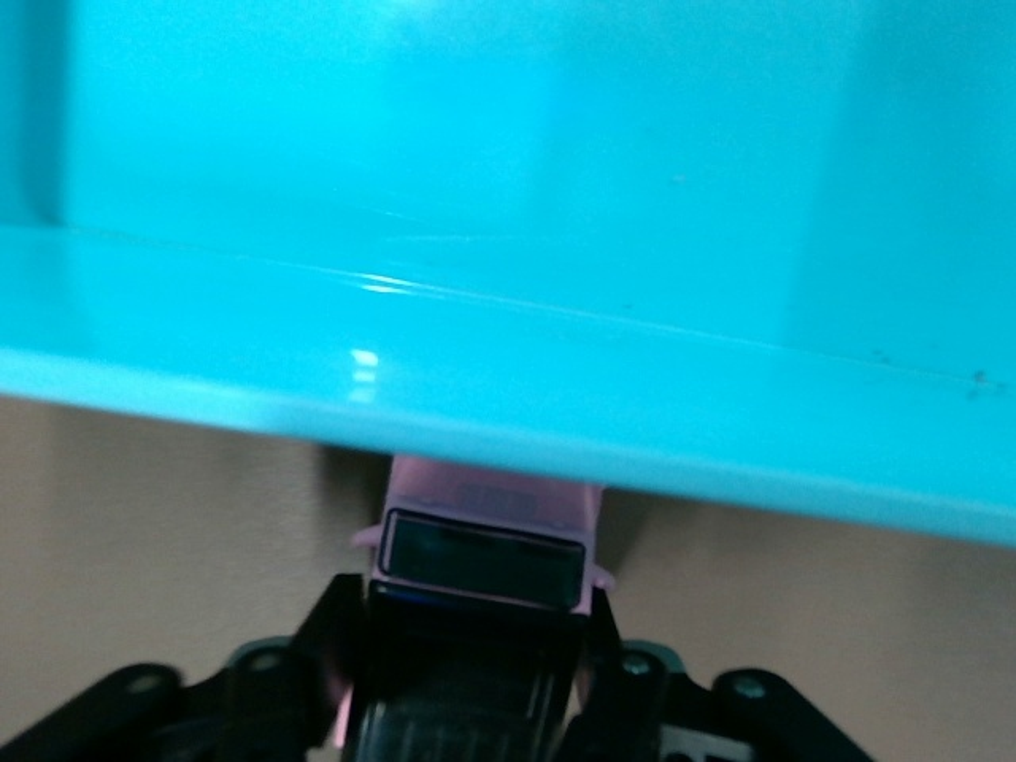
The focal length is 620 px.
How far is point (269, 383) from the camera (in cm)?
8.4
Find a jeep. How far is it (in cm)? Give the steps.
Pixel: (484, 548)
Endpoints: (383, 518), (592, 551)
Span in the image = √((592 - 383)² + (551 - 518)²) = 212 px
Actual span ≈ 4.5 cm
Distance = focal length × actual span / span in the image = 620 × 4.5 / 212 = 13.2 cm
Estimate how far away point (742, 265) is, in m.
0.157
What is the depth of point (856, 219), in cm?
15.6
